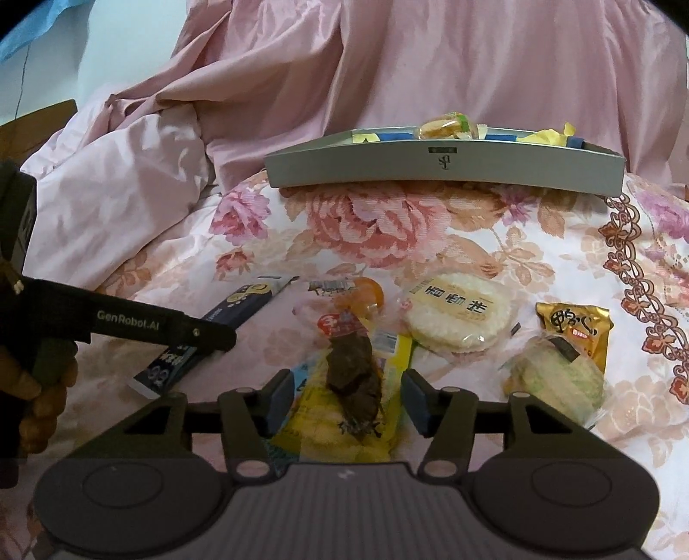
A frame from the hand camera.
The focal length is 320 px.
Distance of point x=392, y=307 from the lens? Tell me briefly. Its depth is about 230 millimetres.
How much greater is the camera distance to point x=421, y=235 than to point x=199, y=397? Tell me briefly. About 100 millimetres.
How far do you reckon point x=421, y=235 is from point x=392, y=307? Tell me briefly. Roughly 93 millimetres in a straight line.
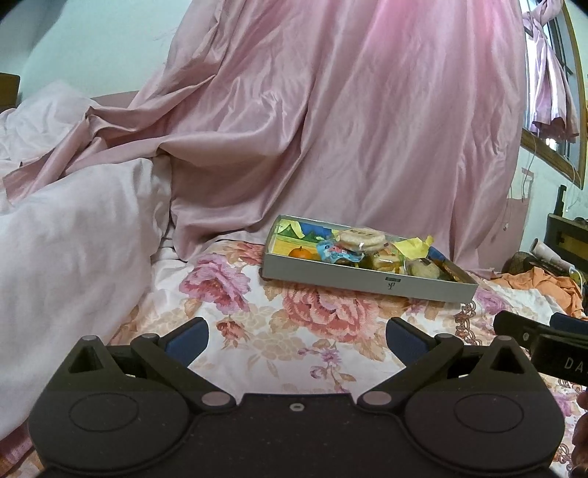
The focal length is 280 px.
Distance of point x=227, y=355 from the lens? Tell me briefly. Its depth is about 294 millimetres.
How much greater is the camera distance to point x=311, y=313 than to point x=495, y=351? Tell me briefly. About 320 millimetres.
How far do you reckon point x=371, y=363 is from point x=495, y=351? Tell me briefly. Roughly 283 millimetres in a straight line.
